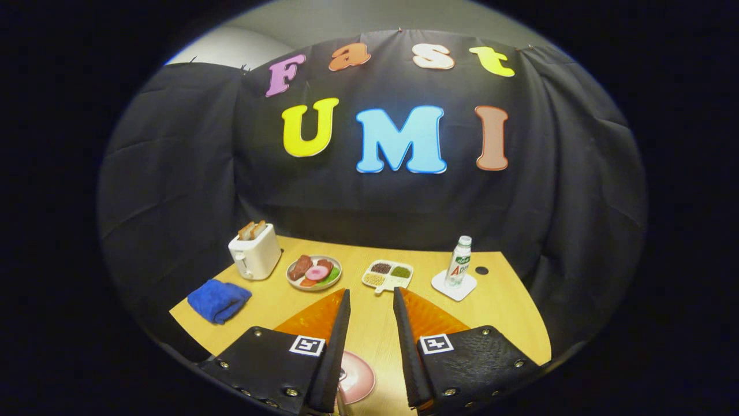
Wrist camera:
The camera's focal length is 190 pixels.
Q: What distance separates the spot at pixel (527, 205) from the camera? I need it in m.
A: ~0.660m.
Q: Let me know the depth of the spot at pixel (390, 322). I need it in m.
A: ~0.421m.
Q: Which is further off, the spot at pixel (227, 271) or the spot at pixel (284, 316)?
A: The spot at pixel (227, 271).
Q: I'd like to know which is nearer the camera: the spot at pixel (250, 297) or the spot at pixel (390, 160).
A: The spot at pixel (250, 297).
Q: Looking at this photo, what's the depth of the spot at pixel (416, 176)? I need it in m.
A: ~0.707m.
Q: What's the 3D distance the spot at pixel (390, 322) to the spot at pixel (227, 271)? I need it in m.
A: ~0.653m.
